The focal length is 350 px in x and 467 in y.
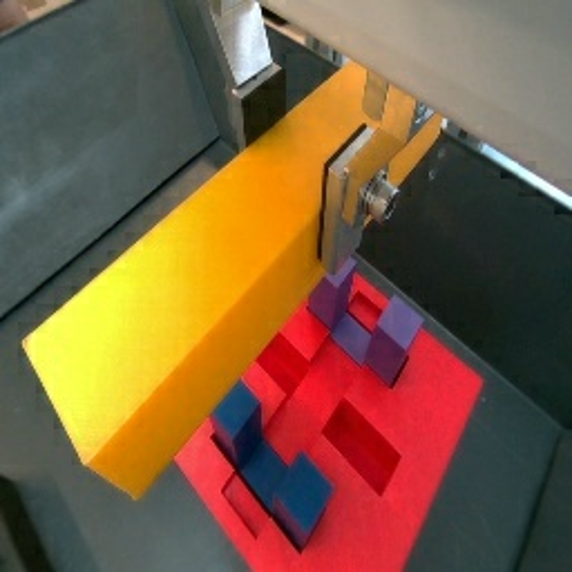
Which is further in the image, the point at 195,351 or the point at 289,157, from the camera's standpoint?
the point at 289,157

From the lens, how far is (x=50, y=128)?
445mm

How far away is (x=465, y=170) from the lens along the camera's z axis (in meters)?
0.322

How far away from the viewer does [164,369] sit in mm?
91

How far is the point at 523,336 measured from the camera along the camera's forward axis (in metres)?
0.350

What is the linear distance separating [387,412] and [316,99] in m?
0.238

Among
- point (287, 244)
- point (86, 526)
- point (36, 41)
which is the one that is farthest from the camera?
point (36, 41)

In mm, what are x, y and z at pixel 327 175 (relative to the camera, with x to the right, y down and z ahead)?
(15, -26, 110)

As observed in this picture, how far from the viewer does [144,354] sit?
9.3cm

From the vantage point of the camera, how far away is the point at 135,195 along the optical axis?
0.498 meters

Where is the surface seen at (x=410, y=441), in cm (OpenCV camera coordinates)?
(11.5, 10.3, 30.5)

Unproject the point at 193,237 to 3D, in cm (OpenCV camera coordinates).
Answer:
(-2.8, -1.1, 11.1)

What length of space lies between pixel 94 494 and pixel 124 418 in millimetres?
315

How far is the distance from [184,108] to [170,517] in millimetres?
427

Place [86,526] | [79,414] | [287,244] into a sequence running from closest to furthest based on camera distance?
[79,414] → [287,244] → [86,526]

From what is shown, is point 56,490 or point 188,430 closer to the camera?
point 188,430

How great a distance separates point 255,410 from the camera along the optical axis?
263 mm

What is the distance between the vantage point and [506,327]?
0.359 meters

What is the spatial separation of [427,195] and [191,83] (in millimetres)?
382

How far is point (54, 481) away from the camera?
341mm

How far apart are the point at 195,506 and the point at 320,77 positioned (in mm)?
373

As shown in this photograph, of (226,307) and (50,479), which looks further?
(50,479)

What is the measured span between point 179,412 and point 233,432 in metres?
0.158
